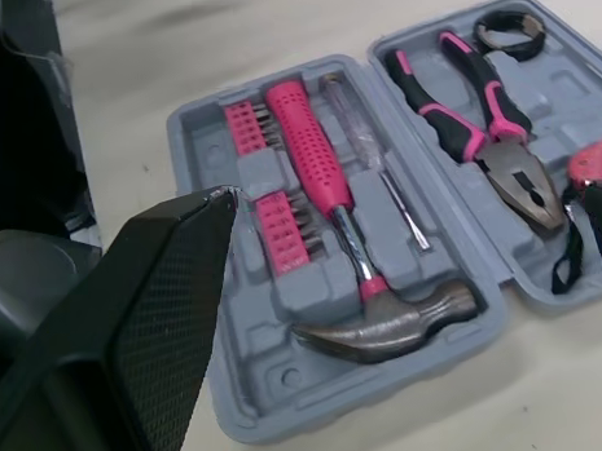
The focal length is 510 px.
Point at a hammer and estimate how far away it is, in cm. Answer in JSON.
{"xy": [392, 327], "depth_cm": 20.7}
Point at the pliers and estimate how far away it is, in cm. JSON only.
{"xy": [517, 175], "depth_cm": 25.1}
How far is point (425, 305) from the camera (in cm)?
21.3
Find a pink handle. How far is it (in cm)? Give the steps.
Location: (319, 168)
Endpoints: (292, 156), (327, 140)
Size in the image = sqrt((327 - 292)**2 + (156 - 140)**2) = 38 px
True size ~ 2.1 cm
Distance from the camera = focal length * true size / size in the image = 510 * 2.1 / 38 = 28.2 cm
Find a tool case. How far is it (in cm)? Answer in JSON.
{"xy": [275, 388], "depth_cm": 20.5}
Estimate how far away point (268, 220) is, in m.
0.251
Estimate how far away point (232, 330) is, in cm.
22.3
